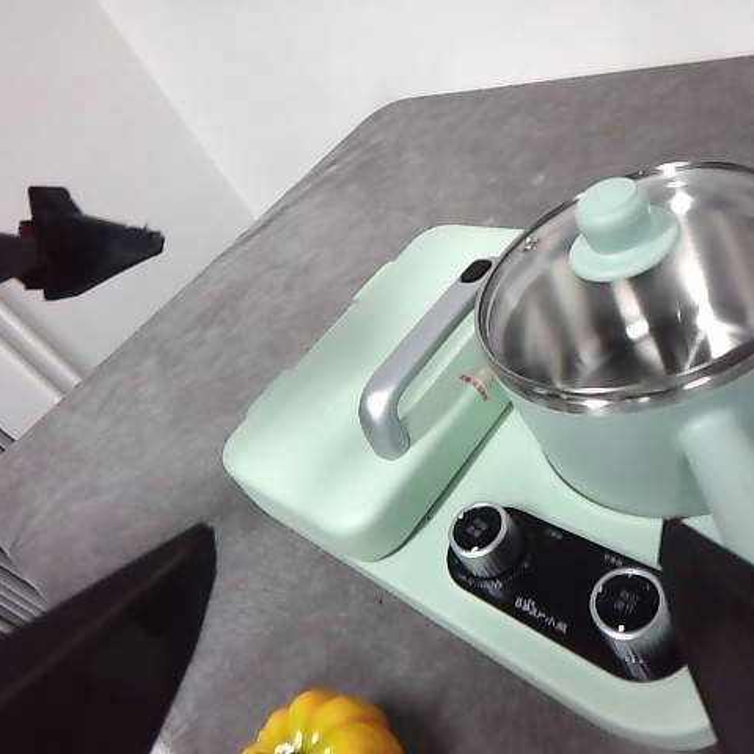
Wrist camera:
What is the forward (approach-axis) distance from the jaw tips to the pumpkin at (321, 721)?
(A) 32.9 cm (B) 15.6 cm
B
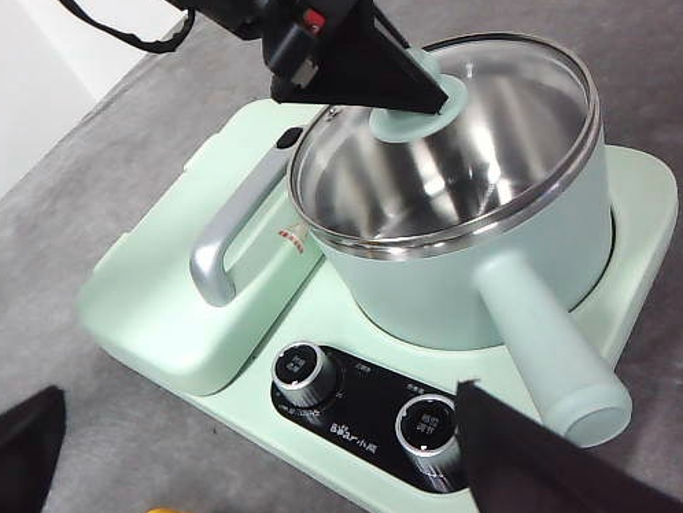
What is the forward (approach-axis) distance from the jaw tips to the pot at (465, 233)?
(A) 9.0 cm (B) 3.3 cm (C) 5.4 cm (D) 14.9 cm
D
